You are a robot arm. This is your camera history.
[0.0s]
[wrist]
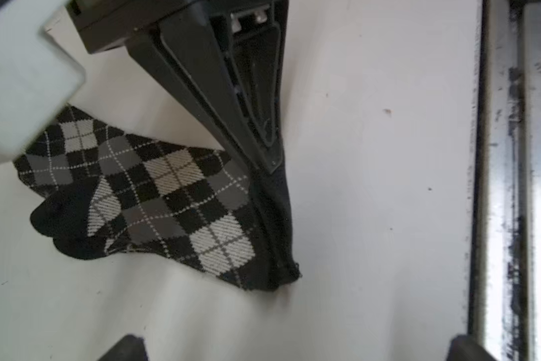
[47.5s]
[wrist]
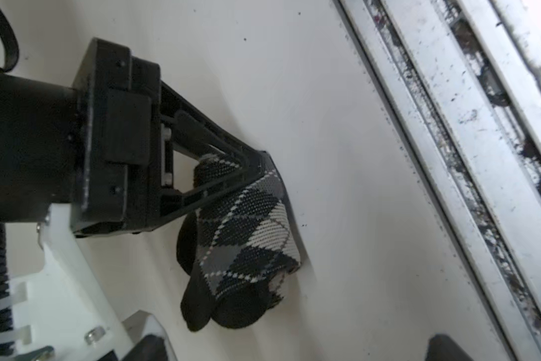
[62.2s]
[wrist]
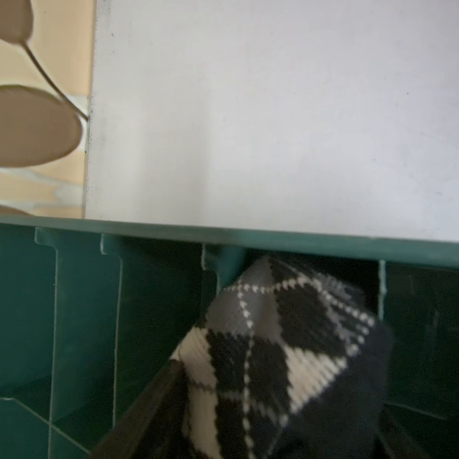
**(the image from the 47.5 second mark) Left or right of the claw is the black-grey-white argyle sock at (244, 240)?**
Left.

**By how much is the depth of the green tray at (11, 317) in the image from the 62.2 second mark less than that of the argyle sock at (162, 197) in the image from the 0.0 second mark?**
6 centimetres.

